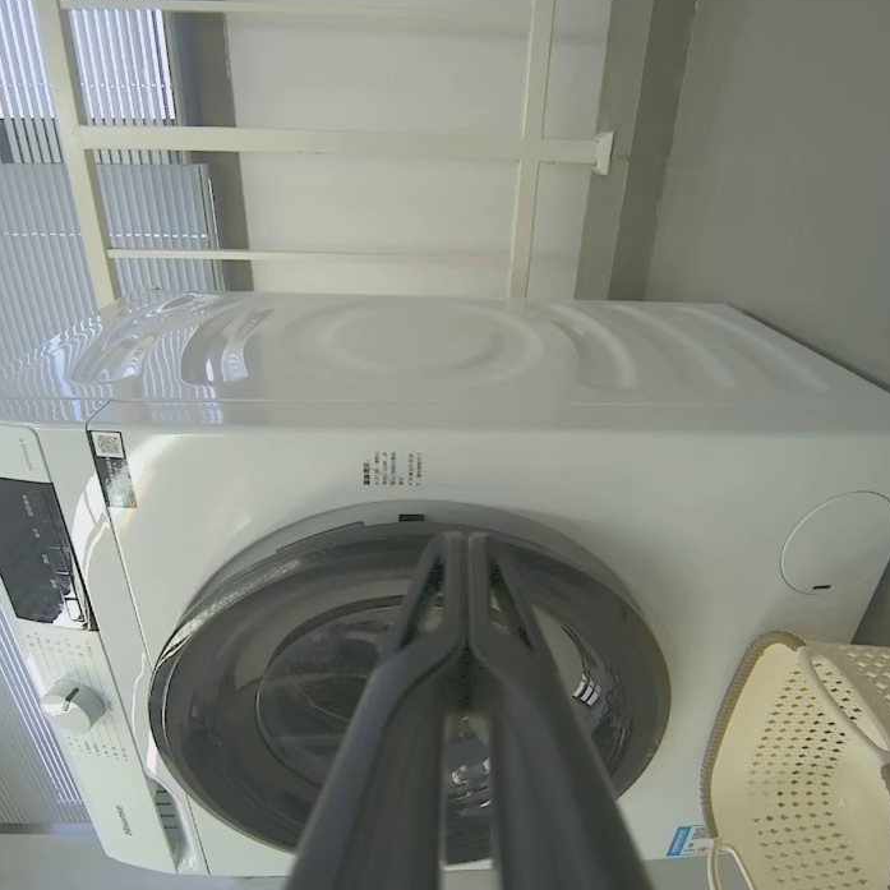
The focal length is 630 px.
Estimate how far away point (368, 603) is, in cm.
50.0
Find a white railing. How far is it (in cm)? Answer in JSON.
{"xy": [525, 148], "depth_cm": 106.2}
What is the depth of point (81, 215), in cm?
107.2
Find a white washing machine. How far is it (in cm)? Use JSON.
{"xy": [218, 461], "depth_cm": 46.6}
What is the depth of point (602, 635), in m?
0.499
